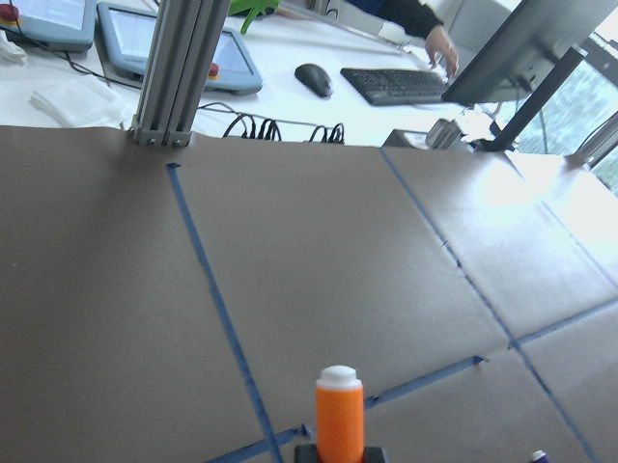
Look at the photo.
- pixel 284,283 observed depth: 59 cm
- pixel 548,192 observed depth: 96 cm
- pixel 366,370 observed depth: 55 cm
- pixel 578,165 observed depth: 110 cm
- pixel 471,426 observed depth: 55 cm
